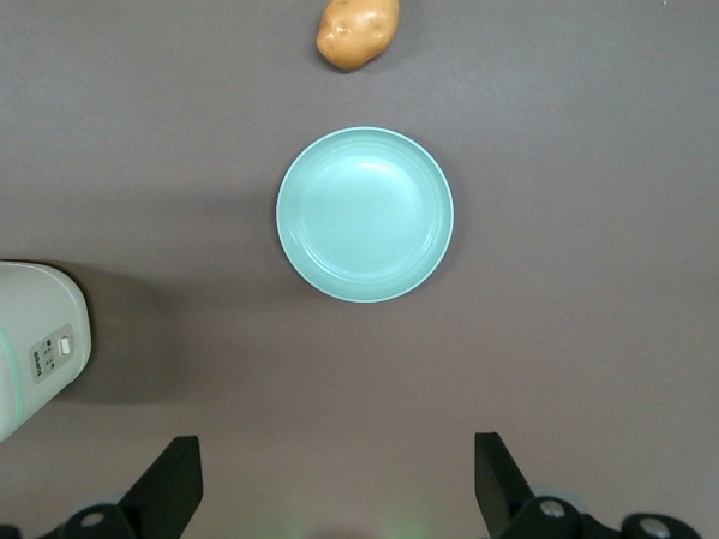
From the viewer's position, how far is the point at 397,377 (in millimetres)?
600

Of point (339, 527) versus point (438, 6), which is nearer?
point (438, 6)

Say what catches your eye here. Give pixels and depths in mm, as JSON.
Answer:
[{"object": "potato", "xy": [357, 27], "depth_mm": 448}, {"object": "small grey panel", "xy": [51, 353], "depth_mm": 501}]

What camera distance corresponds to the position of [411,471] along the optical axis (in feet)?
2.091

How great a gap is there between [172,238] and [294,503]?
40.5 cm

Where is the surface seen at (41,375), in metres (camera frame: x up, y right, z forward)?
(-0.110, -0.332, 0.487)

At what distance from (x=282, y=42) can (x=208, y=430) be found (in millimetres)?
496

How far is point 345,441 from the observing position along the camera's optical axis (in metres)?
0.627

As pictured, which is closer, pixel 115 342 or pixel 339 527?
pixel 115 342

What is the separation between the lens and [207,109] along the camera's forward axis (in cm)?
52.0

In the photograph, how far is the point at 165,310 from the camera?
23.00 inches

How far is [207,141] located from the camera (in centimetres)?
52.9

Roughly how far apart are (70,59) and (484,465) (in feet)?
1.948

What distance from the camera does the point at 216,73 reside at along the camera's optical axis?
0.510m

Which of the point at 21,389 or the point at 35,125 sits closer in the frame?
the point at 21,389

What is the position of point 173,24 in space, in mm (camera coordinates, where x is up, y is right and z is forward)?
(264, -200, 498)

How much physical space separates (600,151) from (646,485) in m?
0.472

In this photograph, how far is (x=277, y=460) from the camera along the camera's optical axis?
0.638 metres
